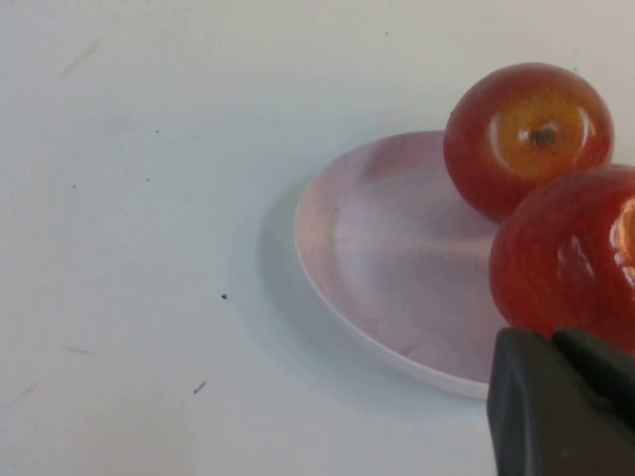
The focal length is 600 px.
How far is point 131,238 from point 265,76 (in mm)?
193

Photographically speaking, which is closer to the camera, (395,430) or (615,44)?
(395,430)

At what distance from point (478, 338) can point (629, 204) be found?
8.6 cm

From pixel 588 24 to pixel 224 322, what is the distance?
0.447m

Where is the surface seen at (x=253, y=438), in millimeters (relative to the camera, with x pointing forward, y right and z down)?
(228, -23, 73)

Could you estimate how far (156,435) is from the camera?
22.9 centimetres

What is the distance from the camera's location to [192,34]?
0.504m

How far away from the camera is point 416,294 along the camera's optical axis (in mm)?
283

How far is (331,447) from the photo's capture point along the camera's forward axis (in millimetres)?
226

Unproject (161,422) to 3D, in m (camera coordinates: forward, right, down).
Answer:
(0.233, -0.059, 0.069)

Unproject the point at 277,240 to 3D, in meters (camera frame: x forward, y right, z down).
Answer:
(0.312, -0.019, -0.003)

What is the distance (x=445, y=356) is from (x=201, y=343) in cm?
10.5

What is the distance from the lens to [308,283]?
28.9 centimetres

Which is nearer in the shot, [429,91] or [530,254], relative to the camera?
[530,254]

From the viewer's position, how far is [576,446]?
0.070 m

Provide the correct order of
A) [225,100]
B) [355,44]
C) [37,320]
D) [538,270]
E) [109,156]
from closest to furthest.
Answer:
[538,270], [37,320], [109,156], [225,100], [355,44]

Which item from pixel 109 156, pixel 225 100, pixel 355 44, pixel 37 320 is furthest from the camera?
pixel 355 44

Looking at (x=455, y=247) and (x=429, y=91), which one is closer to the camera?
(x=455, y=247)

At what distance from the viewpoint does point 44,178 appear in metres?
0.352

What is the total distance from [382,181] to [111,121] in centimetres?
18.8

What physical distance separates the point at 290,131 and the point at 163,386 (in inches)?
8.03

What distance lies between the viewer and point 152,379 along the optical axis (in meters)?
0.248

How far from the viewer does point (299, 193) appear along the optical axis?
34.4cm
